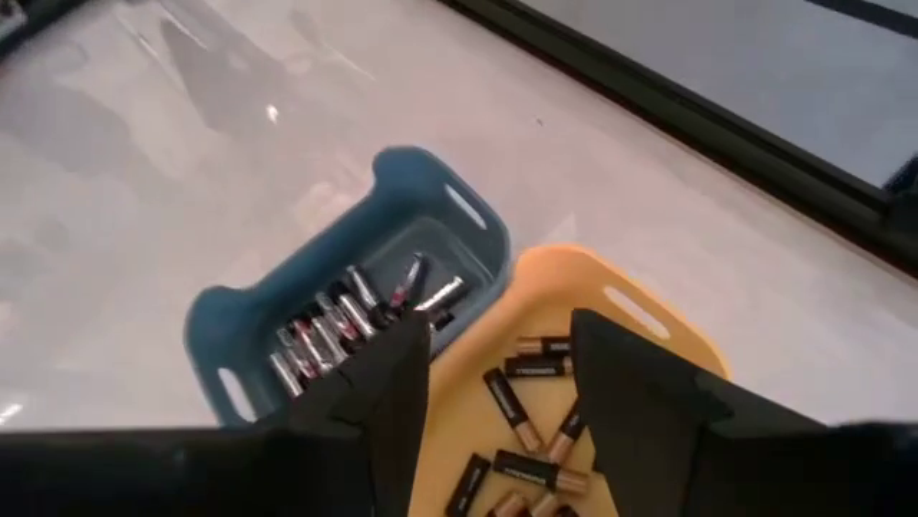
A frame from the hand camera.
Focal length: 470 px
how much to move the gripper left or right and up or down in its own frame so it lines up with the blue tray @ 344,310 left by 77 millimetres, down by 69 millimetres
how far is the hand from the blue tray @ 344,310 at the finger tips approx 179 millimetres
